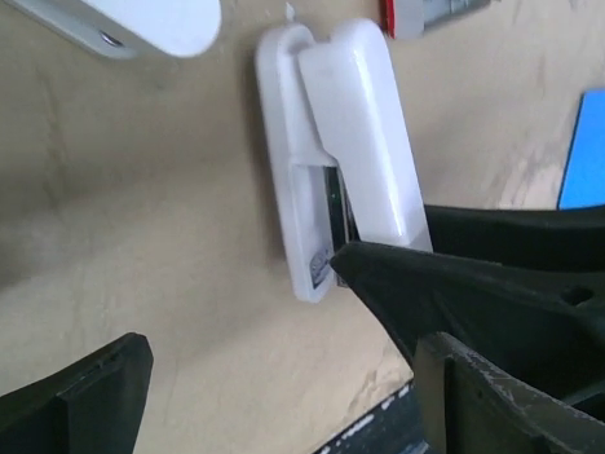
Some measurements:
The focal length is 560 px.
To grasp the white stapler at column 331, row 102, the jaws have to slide right.
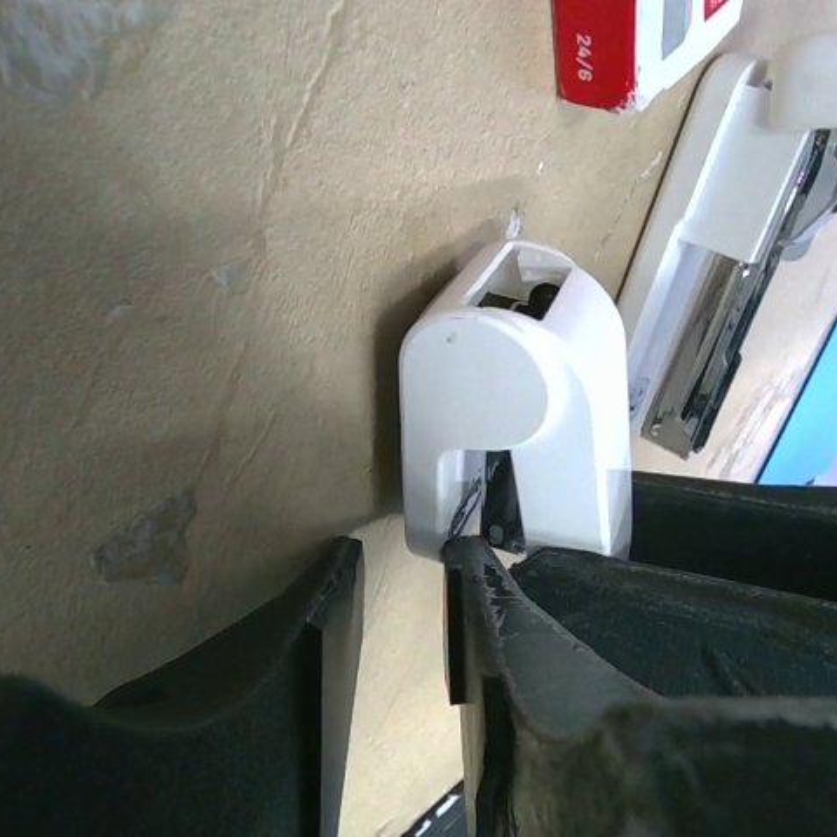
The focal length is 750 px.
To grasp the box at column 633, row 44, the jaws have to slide right.
